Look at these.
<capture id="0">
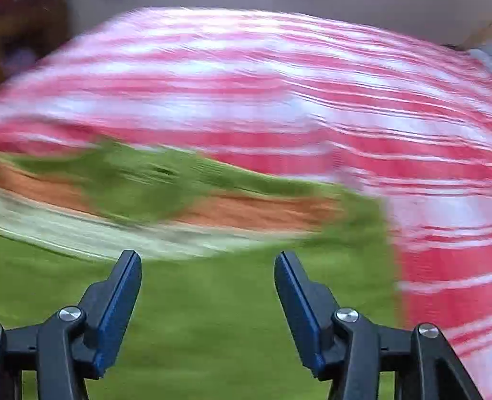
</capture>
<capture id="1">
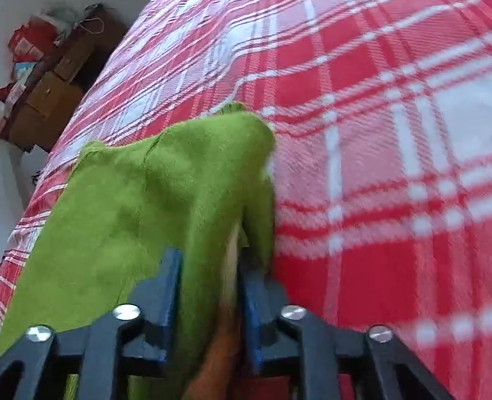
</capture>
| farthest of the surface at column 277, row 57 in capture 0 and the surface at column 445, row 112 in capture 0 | The surface at column 277, row 57 in capture 0 |
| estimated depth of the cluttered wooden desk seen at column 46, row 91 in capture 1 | 129.4 centimetres |
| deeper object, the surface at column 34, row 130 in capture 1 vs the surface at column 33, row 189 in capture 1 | The surface at column 33, row 189 in capture 1 |
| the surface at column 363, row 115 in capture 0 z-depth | 36.6 centimetres |
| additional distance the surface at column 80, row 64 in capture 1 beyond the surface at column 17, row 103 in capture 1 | 33.7 centimetres |
